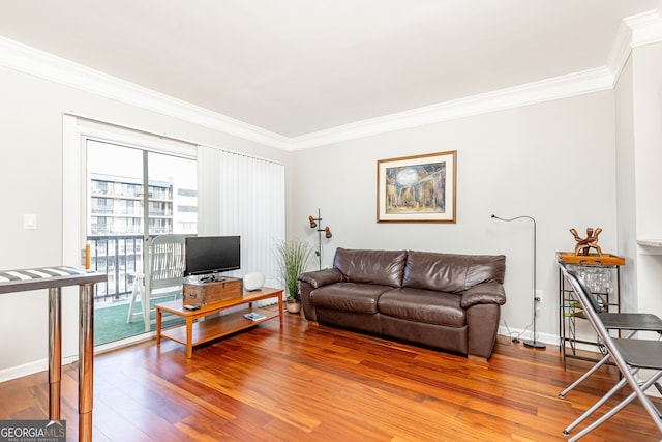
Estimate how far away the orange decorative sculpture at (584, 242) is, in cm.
263.3
